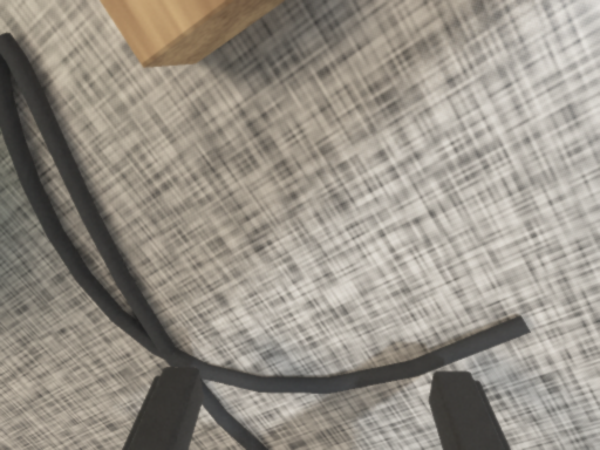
1. In terms of distance to the camera, which is greater: point column 450, row 204 or point column 164, row 311?
Point column 164, row 311
2. Please report the distance between the lens and point column 157, row 147. Report lengths in millimeters.
112 millimetres
3. Give me the direct distance from point column 491, row 236 to point column 224, row 61. Report lengths in millimeters.
81 millimetres
